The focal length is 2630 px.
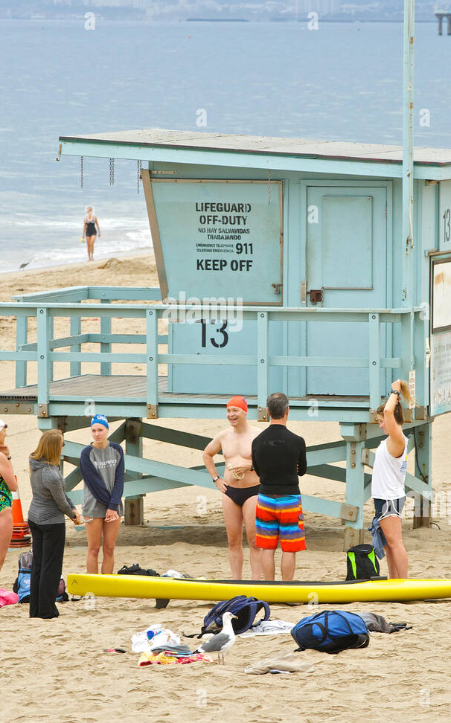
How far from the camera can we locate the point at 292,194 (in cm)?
2342

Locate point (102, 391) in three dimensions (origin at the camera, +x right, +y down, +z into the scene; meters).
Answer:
(-1.14, 0.28, 24.31)

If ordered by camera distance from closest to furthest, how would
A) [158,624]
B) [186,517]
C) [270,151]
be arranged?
[158,624], [270,151], [186,517]

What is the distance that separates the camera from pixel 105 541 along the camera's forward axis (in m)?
21.0

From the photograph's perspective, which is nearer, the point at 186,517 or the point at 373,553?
the point at 373,553

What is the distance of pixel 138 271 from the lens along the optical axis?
182ft

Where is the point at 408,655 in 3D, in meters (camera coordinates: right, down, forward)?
(1.16, 1.86, 16.58)

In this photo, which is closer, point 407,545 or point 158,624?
point 158,624

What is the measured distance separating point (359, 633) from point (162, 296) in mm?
8249

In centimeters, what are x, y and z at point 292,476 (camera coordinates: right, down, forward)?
(49, 85, 1942)

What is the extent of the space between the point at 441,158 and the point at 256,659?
7.70 m

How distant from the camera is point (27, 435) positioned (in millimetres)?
34484

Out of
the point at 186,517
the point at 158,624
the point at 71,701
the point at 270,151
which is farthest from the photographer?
the point at 186,517

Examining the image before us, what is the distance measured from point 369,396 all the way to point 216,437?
2.68 meters

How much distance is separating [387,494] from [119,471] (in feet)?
7.45

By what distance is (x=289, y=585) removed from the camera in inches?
754

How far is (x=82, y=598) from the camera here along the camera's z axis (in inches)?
803

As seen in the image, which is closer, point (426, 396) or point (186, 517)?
point (426, 396)

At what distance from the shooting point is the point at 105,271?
5628 cm

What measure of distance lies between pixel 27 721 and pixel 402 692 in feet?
7.15

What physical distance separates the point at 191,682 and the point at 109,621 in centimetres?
308

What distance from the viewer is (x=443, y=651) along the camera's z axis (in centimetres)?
1679

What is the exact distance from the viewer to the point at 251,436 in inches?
814
